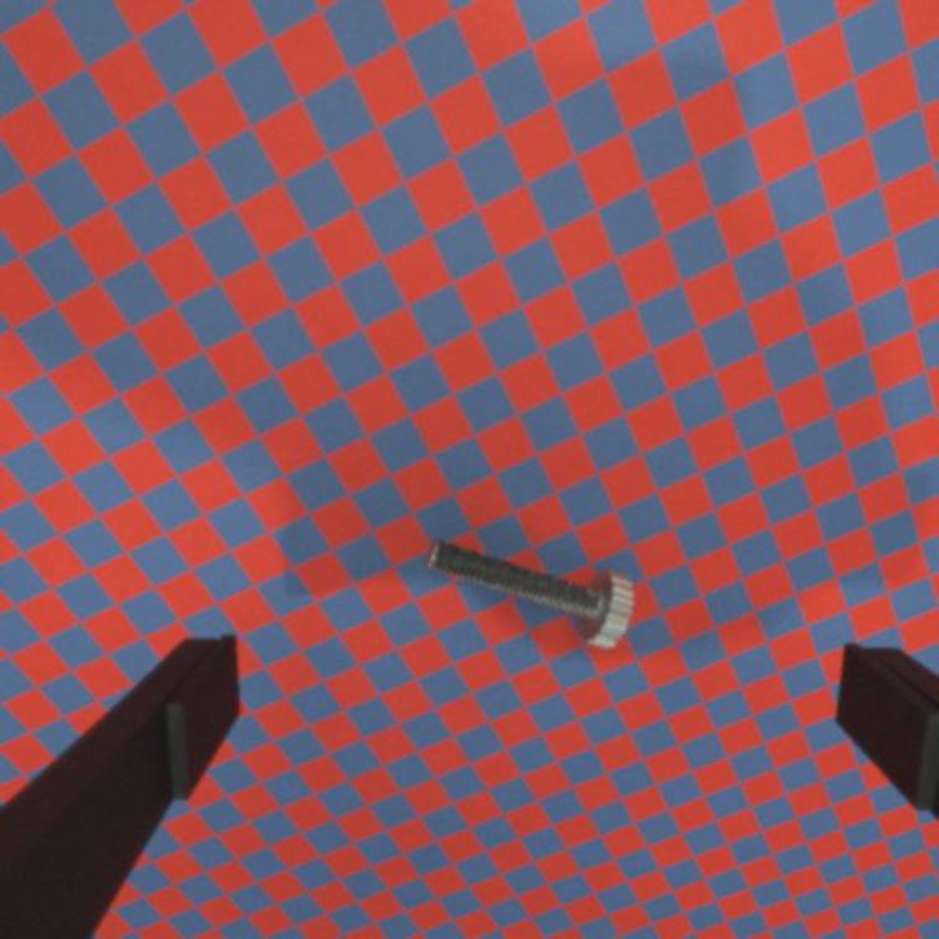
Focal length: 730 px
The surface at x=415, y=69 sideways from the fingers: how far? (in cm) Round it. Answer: left by 2
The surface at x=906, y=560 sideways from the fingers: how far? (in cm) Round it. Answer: right by 8
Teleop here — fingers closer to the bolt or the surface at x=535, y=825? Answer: bolt
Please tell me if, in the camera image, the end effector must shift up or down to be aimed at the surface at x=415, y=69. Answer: up
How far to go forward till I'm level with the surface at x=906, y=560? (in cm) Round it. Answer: 4
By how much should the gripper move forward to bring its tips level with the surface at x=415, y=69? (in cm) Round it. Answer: 2
